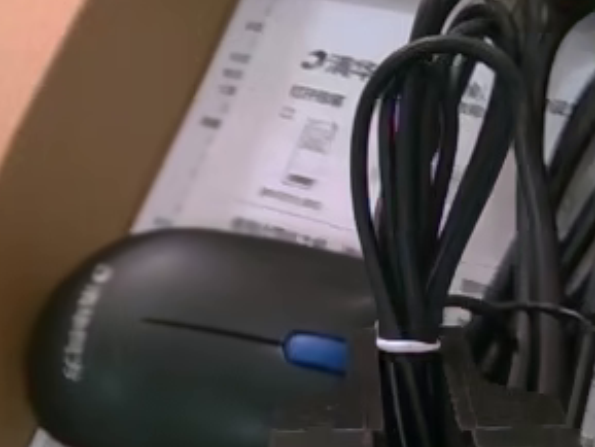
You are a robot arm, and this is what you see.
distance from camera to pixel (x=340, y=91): 28.8 cm.
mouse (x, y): (x=196, y=353)
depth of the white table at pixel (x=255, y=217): Not found.
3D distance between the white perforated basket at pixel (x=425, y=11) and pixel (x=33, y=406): Can't see any white perforated basket.
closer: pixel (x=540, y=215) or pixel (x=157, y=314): Pixel (x=540, y=215).
